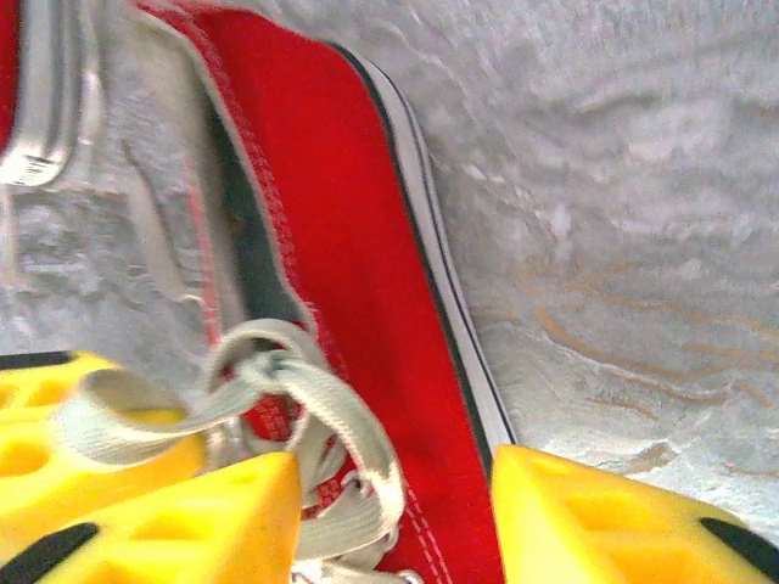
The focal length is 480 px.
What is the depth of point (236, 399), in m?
0.097
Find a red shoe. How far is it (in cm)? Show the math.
Location: (323, 134)
Edge pixels: (254, 317), (446, 249)
Size in the image = √((446 - 254)² + (317 - 249)²) = 204 px
Actual size ≈ 6.0 cm
Distance = focal length × actual size / size in the image = 480 × 6.0 / 204 = 14.1 cm
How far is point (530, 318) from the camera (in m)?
0.144
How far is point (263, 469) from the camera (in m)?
0.082
